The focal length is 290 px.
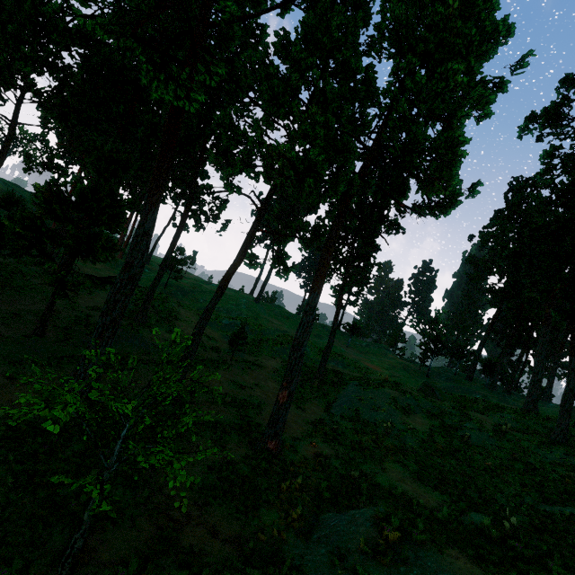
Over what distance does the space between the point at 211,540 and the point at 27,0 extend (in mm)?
34882

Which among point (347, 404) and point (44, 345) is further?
point (347, 404)

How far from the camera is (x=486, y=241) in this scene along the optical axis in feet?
157

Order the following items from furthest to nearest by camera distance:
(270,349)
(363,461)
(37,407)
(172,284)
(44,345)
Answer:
(172,284) > (270,349) > (44,345) > (363,461) > (37,407)

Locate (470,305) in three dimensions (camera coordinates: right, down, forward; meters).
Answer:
(47.81, 4.82, 75.19)

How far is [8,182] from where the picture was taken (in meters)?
61.9

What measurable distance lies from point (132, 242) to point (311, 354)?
26249 mm

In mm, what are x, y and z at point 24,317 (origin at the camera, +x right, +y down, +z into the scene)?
(-15382, 1762, 16828)

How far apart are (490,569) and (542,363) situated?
30800mm

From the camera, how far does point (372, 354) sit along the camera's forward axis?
49344 millimetres

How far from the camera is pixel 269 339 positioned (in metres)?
36.0

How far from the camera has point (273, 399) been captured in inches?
810

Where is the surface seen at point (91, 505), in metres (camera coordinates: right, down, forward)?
(-4.28, 4.75, 6.27)

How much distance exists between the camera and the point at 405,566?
7.19m

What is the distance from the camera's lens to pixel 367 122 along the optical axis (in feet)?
48.6

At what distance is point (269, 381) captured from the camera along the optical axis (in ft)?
78.7

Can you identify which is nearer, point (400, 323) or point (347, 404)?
point (347, 404)

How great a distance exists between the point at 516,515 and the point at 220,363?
19374 mm

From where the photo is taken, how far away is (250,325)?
3703 centimetres

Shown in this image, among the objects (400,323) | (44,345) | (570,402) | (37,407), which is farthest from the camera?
(400,323)

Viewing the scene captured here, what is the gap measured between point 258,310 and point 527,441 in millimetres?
34620

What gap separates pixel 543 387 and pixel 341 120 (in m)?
66.9

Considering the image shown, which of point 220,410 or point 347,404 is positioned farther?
point 347,404
